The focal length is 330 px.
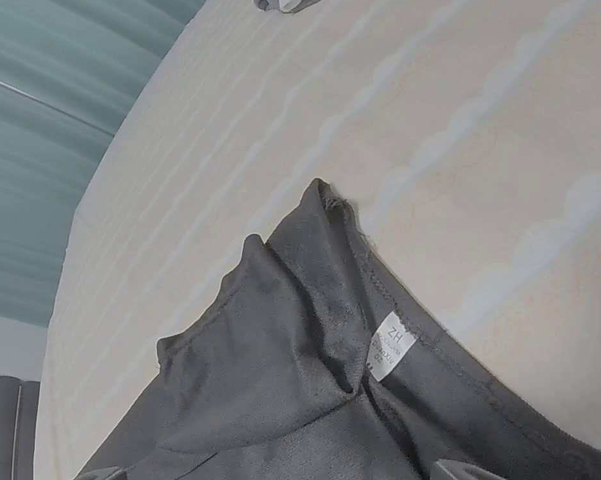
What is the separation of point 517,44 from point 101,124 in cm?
169.5

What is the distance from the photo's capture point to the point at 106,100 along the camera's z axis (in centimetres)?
135.9

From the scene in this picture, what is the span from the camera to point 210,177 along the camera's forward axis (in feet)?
1.137

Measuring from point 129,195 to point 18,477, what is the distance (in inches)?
81.19

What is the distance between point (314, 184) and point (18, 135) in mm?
1774

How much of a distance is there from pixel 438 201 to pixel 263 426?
14.0cm

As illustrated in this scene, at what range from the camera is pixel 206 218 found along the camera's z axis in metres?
0.316

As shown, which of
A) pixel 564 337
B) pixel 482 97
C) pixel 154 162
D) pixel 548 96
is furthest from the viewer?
pixel 154 162

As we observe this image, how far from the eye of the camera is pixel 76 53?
1175 mm

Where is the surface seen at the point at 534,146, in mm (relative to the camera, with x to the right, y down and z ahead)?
(104, -45, 134)

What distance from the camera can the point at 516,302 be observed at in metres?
0.116

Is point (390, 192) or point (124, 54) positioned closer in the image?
point (390, 192)

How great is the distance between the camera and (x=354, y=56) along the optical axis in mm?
252

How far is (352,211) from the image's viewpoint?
19.1cm

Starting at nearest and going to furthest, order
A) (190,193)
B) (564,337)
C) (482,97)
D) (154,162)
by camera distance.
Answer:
(564,337) → (482,97) → (190,193) → (154,162)

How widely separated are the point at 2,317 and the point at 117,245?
7.451ft

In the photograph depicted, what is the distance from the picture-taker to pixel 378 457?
0.360ft

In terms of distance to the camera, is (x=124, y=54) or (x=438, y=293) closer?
(x=438, y=293)

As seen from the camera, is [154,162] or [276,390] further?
[154,162]

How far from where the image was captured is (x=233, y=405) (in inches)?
6.55

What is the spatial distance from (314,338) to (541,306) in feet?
0.327

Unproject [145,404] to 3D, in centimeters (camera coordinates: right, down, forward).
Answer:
(-13.5, 13.9, 24.6)

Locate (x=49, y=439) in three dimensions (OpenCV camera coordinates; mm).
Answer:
(-534, 404, 506)
